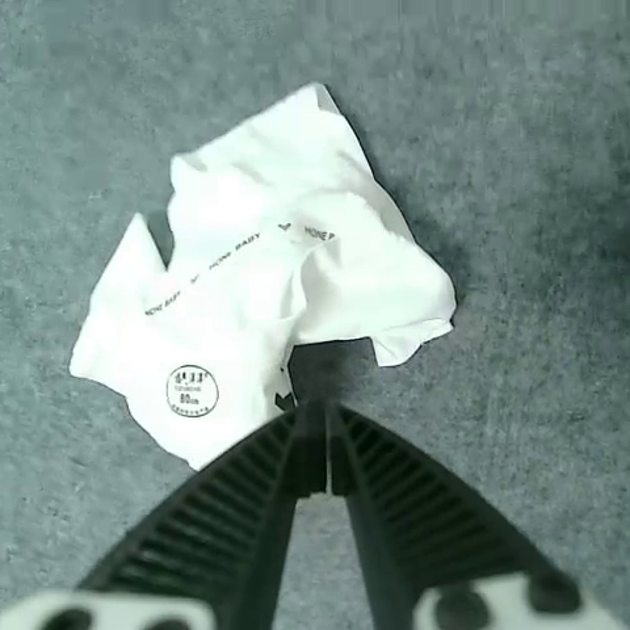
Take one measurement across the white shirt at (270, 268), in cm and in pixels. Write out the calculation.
Physical size ≈ 18.1 cm
Endpoints: (74, 374), (394, 202)
Apparent size = √((394 - 74)² + (374 - 202)²) = 363 px
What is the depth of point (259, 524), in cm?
9.3
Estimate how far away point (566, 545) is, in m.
0.276
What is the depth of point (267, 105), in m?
0.325
